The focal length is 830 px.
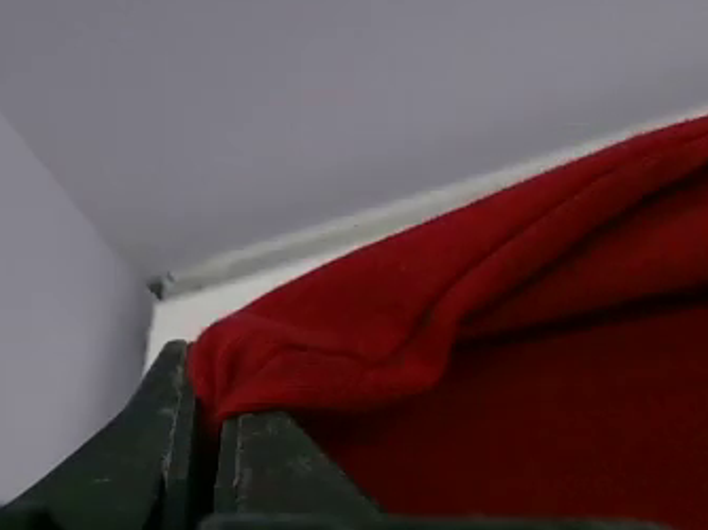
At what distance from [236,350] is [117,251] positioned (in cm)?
60.6

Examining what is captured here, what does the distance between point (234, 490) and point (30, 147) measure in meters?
0.591

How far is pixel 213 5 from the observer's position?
543mm

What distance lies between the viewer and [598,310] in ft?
0.599

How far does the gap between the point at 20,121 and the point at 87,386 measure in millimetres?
205

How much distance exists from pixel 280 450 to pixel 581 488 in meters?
0.107

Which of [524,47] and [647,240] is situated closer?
[647,240]

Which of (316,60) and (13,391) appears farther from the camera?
(316,60)

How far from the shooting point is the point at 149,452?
0.092 meters

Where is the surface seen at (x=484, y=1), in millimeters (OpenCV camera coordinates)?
(84, -173, 556)

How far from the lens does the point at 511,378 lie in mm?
176

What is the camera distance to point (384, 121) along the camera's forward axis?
24.57 inches

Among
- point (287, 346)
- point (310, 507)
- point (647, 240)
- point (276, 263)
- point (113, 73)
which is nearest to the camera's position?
point (310, 507)

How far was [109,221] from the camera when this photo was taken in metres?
0.681

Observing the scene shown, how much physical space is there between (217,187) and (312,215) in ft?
0.272

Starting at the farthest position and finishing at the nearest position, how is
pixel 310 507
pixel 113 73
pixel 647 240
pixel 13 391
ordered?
pixel 113 73 → pixel 13 391 → pixel 647 240 → pixel 310 507

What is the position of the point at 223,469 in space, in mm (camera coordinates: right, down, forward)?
(-14, 22, 89)

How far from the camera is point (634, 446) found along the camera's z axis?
0.183 metres

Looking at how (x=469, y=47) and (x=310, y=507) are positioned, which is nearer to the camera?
(x=310, y=507)

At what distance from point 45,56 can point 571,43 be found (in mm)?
363

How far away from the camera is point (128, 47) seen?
22.11 inches

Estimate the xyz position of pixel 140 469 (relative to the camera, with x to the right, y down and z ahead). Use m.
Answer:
(-0.023, 0.022, 0.087)

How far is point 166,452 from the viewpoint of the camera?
92 millimetres
